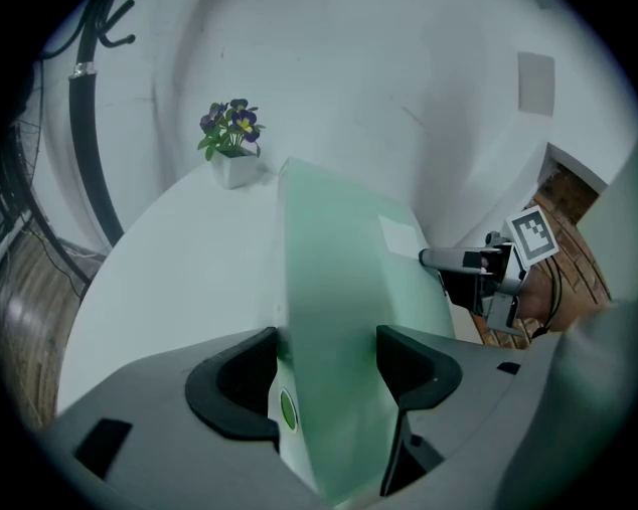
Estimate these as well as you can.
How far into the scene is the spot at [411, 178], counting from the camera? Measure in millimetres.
Approx. 405 millimetres.

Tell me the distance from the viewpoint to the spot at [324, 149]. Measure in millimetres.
Approx. 337 millimetres.

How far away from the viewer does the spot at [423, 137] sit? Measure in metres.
Approx. 0.307 metres.

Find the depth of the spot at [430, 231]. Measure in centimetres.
Approx. 54.8 centimetres.

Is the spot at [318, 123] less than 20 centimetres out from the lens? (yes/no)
No.

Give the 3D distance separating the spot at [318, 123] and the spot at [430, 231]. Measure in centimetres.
Approx. 57.7 centimetres.

